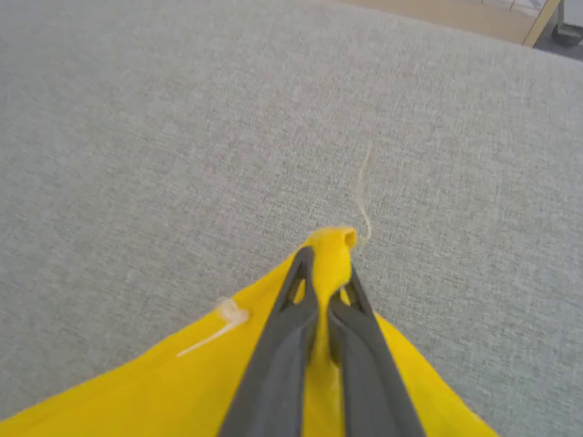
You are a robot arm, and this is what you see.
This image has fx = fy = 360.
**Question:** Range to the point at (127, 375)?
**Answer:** About 12.4 cm

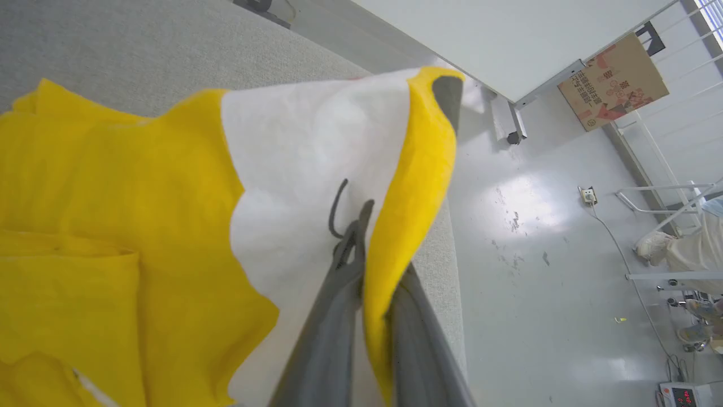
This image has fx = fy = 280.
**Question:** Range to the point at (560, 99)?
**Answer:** About 202.1 cm

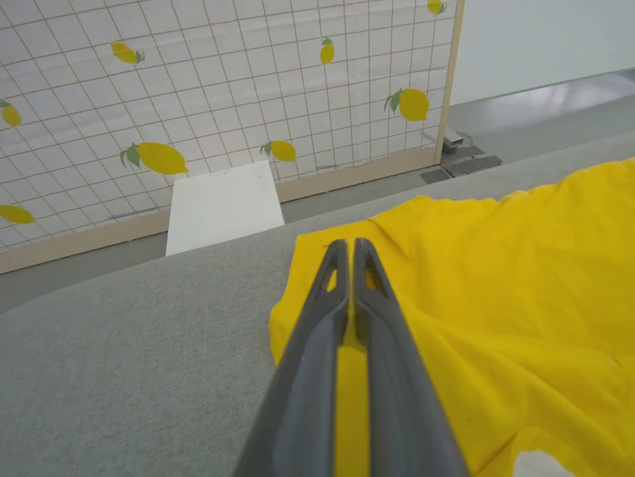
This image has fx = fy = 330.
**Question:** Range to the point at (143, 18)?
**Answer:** About 53.1 cm

